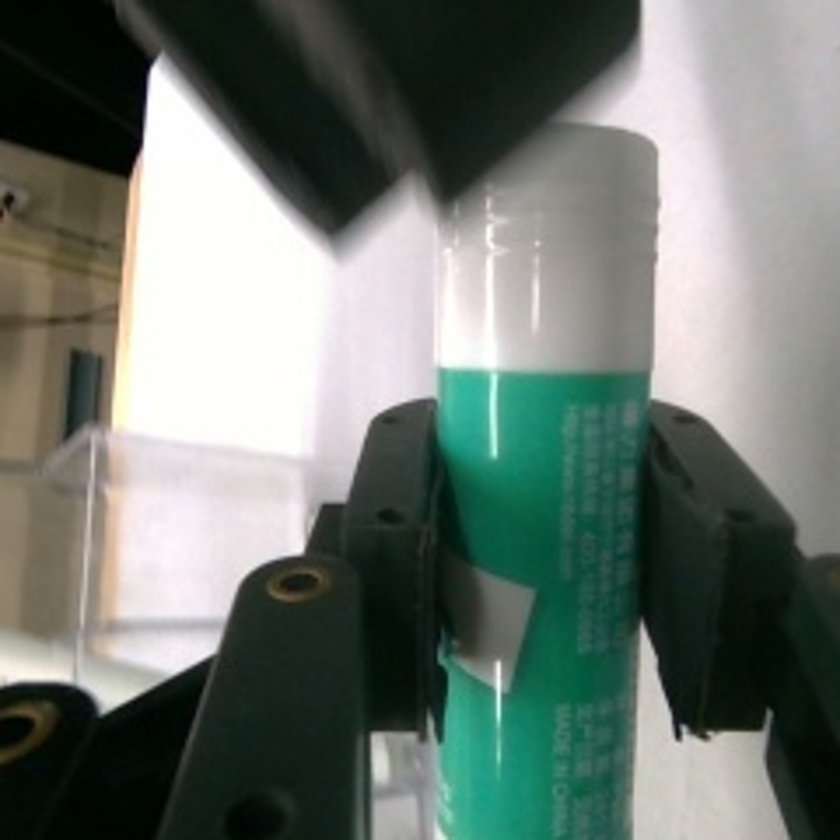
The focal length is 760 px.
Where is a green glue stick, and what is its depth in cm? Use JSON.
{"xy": [551, 229], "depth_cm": 7.2}
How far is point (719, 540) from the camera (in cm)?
6.8
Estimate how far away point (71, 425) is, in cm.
150.0
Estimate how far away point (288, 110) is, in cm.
9.0
